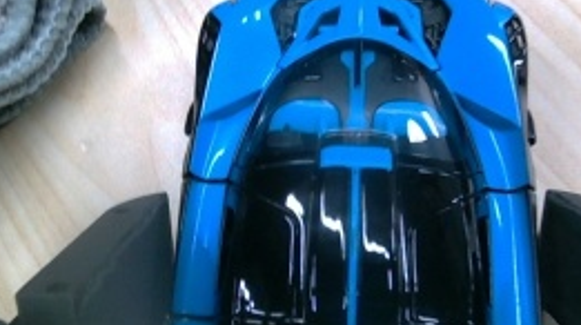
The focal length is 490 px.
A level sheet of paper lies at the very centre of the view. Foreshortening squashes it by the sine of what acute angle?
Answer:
66°
